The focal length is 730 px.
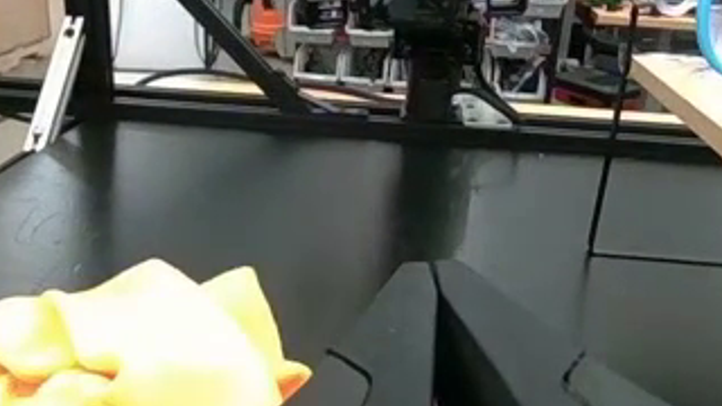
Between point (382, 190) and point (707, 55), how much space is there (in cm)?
34.8

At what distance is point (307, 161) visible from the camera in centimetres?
70.0

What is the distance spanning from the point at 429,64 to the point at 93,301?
1.527 ft

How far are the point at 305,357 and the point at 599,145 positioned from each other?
1.563 feet

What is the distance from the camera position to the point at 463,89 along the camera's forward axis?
0.80m

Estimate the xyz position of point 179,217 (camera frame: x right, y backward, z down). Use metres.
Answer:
(-0.140, -0.567, 0.011)

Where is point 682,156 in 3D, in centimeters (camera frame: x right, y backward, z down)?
(33.6, -76.2, -4.9)

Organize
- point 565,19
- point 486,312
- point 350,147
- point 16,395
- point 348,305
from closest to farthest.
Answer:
point 486,312 → point 16,395 → point 348,305 → point 350,147 → point 565,19

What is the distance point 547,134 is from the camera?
2.518 feet

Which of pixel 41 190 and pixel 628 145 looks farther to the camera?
pixel 628 145

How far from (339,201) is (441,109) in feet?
0.69

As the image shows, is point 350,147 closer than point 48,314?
No

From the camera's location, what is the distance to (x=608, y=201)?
0.64 m

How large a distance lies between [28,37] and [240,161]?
3.51m

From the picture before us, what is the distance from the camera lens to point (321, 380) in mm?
70

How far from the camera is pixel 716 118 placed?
34.8cm

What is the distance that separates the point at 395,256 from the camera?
1.729 feet

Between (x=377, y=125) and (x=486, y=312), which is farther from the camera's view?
(x=377, y=125)

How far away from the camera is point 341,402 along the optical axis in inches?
2.55

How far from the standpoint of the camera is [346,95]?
83.6 centimetres

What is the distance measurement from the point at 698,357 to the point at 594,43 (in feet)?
9.43

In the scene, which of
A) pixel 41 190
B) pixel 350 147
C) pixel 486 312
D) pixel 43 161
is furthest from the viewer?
pixel 350 147

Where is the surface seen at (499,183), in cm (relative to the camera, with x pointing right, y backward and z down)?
(12.6, -66.6, -1.8)
